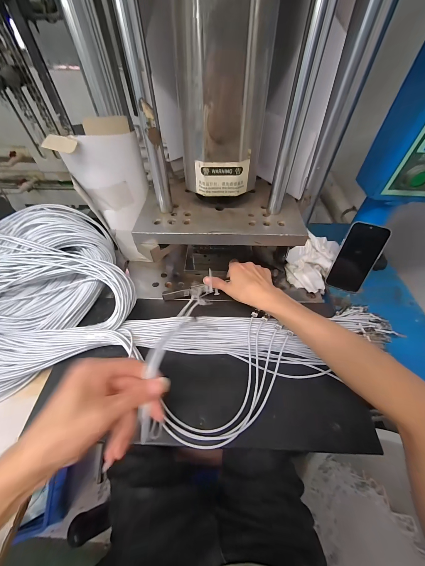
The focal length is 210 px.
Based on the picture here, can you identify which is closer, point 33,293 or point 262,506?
point 262,506

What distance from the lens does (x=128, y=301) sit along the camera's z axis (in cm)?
41.1

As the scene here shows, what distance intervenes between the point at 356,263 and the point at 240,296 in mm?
288

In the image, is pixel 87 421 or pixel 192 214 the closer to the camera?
pixel 87 421

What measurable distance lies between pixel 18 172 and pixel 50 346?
2076 mm

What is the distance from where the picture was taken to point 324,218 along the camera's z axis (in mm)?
1280

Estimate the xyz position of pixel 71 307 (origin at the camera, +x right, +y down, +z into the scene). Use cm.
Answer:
(-28.7, 5.0, 42.8)

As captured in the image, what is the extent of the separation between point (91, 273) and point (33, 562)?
84.5 cm

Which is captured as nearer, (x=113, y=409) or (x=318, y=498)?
(x=113, y=409)

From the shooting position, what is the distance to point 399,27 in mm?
786

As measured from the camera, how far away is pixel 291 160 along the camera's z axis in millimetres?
303

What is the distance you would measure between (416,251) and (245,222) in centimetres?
86.8

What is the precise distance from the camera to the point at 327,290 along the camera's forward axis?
1.598 ft

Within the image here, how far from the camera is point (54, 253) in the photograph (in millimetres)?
432

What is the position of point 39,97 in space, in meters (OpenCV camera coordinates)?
(-0.248, -0.265, 0.301)

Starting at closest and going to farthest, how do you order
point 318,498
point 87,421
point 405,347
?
point 87,421 < point 405,347 < point 318,498

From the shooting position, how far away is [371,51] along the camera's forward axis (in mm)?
261

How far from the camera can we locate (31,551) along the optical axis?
0.578m

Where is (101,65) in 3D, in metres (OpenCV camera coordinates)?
(-0.148, -0.291, 0.282)

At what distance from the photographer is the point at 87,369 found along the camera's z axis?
0.220m

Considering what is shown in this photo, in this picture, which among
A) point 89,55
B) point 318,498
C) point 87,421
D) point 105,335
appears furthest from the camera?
point 318,498

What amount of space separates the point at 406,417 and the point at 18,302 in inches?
27.54

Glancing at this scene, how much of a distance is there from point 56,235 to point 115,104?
265mm
